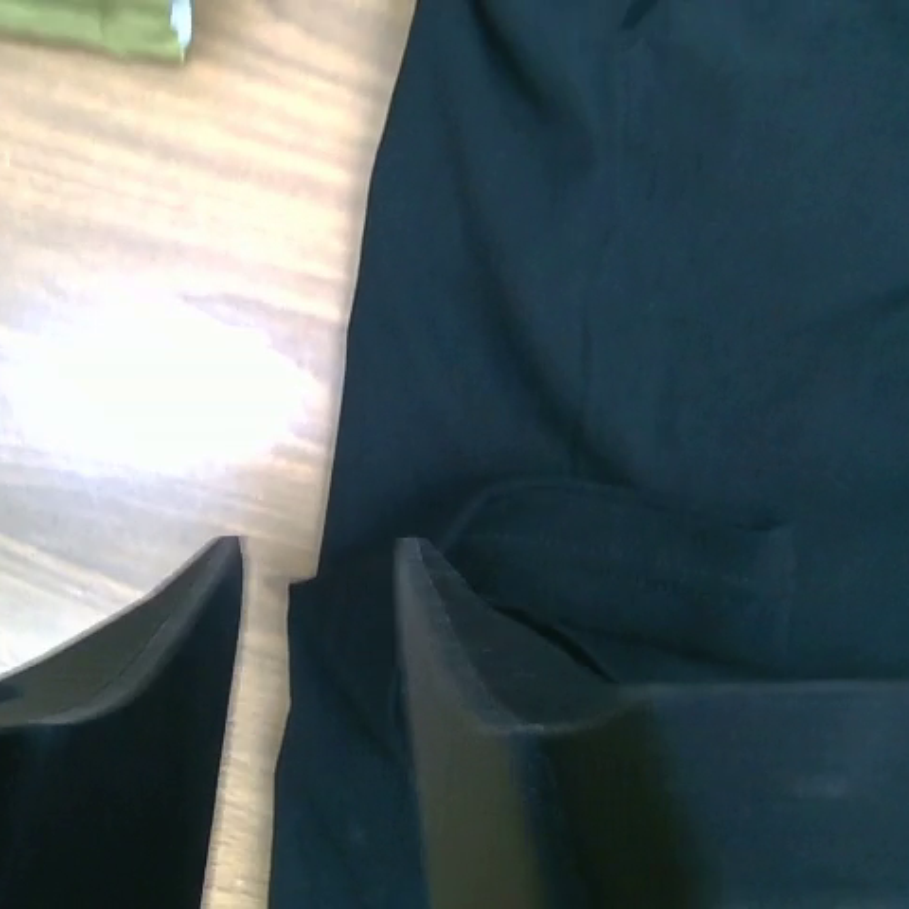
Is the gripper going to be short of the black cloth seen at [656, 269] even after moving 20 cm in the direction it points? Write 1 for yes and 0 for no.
0
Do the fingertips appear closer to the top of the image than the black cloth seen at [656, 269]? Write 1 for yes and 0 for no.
0.
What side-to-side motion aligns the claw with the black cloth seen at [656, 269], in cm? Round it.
10 cm to the right.
